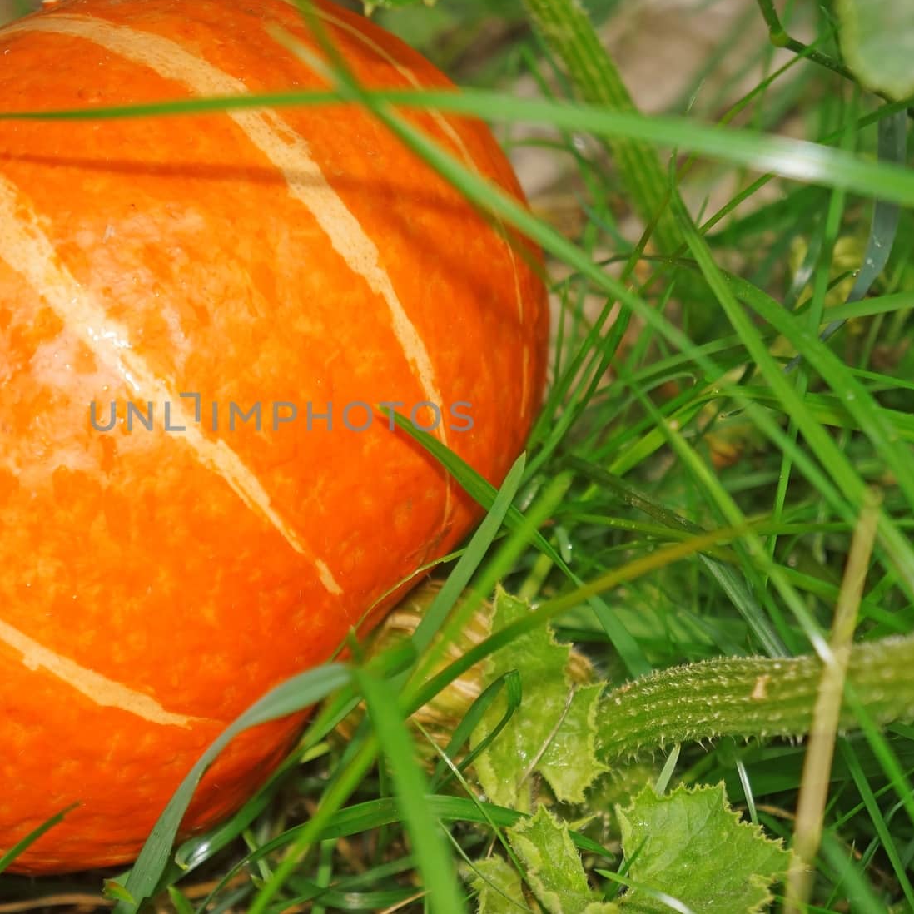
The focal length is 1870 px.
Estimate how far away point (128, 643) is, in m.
0.37
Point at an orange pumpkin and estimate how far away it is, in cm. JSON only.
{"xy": [10, 374], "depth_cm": 35.8}
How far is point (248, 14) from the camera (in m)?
0.40
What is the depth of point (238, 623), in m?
0.37
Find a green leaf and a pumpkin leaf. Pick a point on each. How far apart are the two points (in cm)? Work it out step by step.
Green leaf: pixel (538, 717), depth ~ 39.8 cm
Pumpkin leaf: pixel (652, 860), depth ~ 36.9 cm
Offset in the image plane ~ 3.0 cm
Depth offset = 39.8 - 36.9 = 2.9 cm
Straight-line distance = sqrt(offset in the image plane**2 + depth offset**2) = sqrt(3.0**2 + 2.9**2) = 4.2 cm
